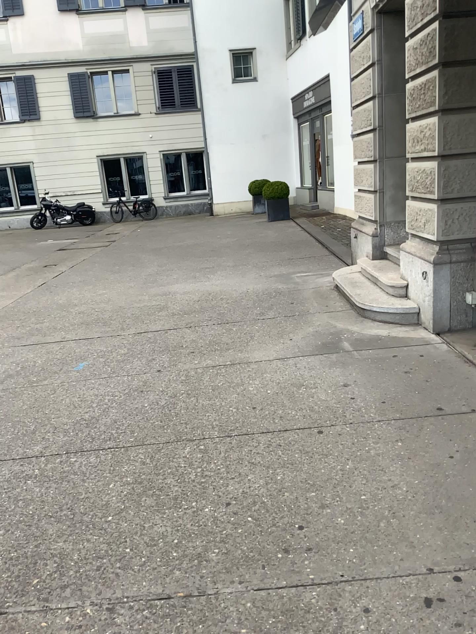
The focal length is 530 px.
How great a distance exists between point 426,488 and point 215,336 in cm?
268

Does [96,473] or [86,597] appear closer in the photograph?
[86,597]

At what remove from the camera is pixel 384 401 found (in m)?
3.20

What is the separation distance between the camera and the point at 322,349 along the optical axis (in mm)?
4172

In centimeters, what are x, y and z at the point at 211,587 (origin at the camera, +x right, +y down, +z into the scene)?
(-9, 100, 191)

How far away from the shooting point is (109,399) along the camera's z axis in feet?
12.1

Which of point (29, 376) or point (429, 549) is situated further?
point (29, 376)

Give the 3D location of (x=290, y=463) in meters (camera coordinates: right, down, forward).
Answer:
(0.27, 0.77, 2.64)

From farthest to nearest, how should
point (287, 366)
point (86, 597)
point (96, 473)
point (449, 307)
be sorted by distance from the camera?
point (449, 307)
point (287, 366)
point (96, 473)
point (86, 597)

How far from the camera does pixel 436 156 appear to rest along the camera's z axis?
12.9 feet

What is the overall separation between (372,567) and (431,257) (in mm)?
2786

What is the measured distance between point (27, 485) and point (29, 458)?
30 centimetres

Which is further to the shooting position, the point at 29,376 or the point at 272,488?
the point at 29,376

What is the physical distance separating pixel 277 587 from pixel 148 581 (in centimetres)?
49

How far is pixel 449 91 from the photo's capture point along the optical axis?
12.6ft

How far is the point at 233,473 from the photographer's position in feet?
8.55

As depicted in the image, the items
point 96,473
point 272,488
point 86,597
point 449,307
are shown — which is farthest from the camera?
point 449,307

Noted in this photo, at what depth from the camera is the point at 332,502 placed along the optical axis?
229cm

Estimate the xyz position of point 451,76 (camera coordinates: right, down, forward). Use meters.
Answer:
(1.55, -1.69, 3.81)

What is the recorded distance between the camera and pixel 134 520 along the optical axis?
232 cm

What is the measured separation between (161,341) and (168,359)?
0.49m

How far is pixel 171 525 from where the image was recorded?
2268 mm

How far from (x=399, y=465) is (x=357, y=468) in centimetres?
20
